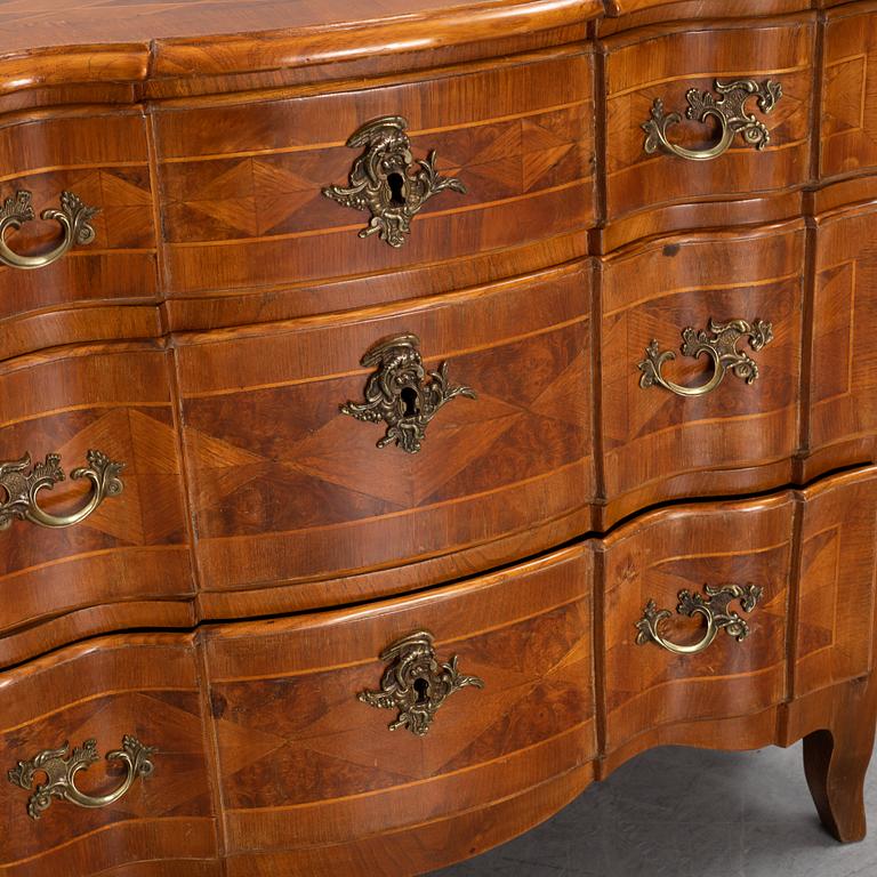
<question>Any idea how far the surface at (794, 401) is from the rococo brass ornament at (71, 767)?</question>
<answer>71 cm</answer>
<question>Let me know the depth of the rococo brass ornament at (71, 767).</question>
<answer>200 cm</answer>
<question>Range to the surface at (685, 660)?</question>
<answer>223 cm</answer>
